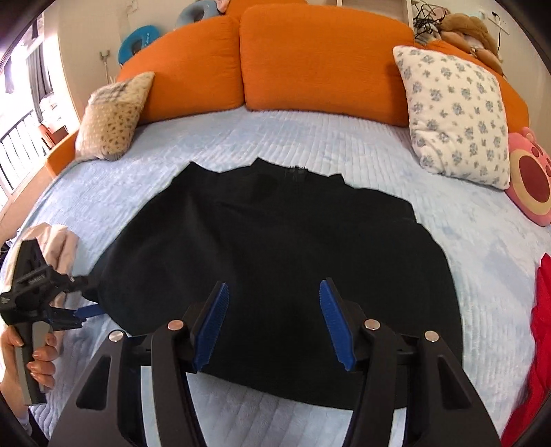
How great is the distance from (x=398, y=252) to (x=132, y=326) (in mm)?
352

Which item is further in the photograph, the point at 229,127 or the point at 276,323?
the point at 229,127

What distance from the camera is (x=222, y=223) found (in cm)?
30.6

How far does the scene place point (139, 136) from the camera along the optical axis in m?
0.66

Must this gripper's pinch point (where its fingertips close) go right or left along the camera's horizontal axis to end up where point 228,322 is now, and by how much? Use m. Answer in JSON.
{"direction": "left", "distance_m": 0.051}

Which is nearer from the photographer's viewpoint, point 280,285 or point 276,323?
point 276,323

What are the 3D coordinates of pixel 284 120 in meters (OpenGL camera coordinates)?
(0.031, 0.347, -0.611)

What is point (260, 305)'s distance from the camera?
0.725ft

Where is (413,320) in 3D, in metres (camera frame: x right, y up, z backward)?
(0.153, -0.102, -0.183)

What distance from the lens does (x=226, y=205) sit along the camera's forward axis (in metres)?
0.33

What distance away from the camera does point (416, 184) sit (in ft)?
1.29

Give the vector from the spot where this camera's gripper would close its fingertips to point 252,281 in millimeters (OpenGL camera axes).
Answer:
(-27, -25, -112)

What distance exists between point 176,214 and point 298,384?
29.9cm

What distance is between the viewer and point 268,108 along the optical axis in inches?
25.83

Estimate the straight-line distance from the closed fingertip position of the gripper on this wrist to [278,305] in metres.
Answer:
0.10

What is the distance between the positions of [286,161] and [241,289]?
32.0 centimetres

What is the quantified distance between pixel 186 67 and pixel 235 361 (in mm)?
863

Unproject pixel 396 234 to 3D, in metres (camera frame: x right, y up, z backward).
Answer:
(0.173, -0.007, -0.266)

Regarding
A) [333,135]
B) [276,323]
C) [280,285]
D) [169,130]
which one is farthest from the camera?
[169,130]

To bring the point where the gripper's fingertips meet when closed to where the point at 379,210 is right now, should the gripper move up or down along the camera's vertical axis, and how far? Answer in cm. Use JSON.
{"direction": "up", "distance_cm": 6.5}

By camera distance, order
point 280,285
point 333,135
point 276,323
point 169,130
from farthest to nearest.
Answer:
point 169,130 > point 333,135 > point 280,285 > point 276,323

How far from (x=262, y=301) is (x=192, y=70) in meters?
0.79

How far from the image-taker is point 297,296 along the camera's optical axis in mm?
225

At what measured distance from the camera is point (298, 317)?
20.9cm

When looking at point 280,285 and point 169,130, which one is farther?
point 169,130

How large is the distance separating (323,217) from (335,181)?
9.6 cm

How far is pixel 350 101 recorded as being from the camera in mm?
560
